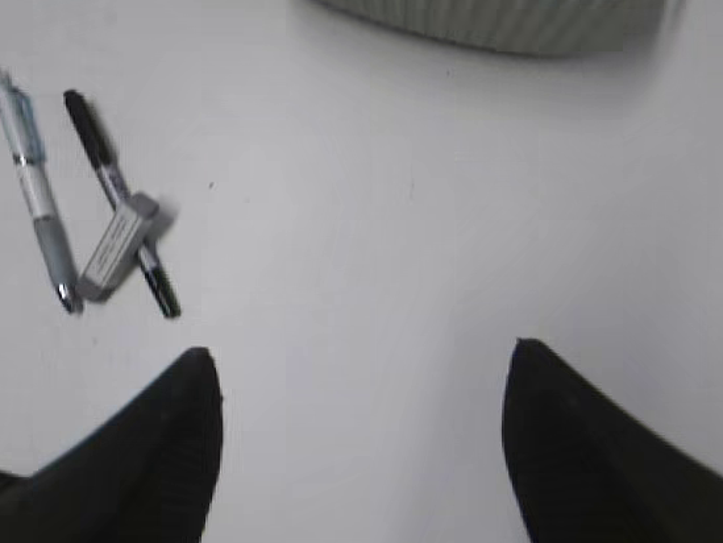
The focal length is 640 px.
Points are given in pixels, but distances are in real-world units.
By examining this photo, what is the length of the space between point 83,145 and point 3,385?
0.13 meters

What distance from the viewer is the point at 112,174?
0.34 m

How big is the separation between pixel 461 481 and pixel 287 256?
0.482ft

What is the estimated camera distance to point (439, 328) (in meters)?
0.34

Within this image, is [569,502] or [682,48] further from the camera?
[682,48]

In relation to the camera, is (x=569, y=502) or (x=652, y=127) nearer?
(x=569, y=502)

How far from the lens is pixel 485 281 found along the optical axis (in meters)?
0.34

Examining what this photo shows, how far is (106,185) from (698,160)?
0.31m

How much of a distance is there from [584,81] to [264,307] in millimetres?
212

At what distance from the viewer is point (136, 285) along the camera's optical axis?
1.129 ft

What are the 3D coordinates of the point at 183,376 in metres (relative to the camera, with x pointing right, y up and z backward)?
(-0.028, -0.017, -0.104)

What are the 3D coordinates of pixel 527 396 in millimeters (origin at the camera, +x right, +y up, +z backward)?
(27, -21, -107)

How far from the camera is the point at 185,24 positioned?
0.36m

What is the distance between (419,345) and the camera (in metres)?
0.34

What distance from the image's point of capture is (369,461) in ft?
1.09

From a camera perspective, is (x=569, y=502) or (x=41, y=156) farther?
(x=41, y=156)

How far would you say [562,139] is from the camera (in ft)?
1.14

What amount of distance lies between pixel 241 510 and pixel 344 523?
53 millimetres

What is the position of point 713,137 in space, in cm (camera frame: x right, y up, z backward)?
(18.9, 7.2, -34.5)

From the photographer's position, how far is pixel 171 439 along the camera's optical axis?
93mm

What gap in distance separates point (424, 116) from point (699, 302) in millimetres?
175
